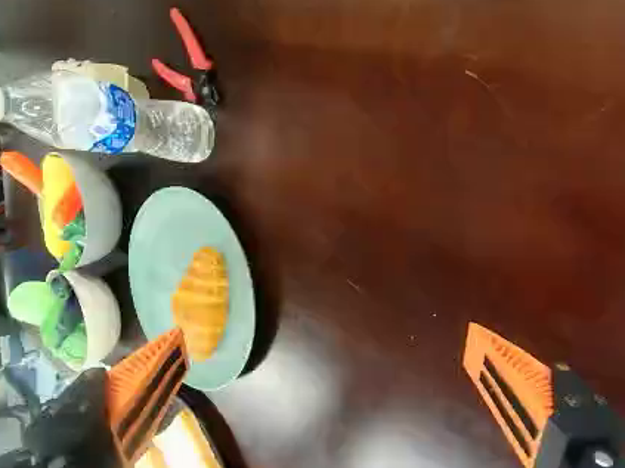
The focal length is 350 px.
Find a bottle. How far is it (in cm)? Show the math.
Location: (73, 111)
Endpoints: (90, 150), (97, 82)
Size in the image = √((97 − 90)² + (150 − 82)²) = 68 px
Real size ≈ 5.6 cm
Depth = focal length × real size / size in the image = 350 × 5.6 / 68 = 28.8 cm
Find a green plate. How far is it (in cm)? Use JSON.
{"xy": [175, 223], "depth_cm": 43.3}
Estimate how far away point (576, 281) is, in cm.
21.8
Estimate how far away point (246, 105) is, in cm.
35.4
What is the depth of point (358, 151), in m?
0.291
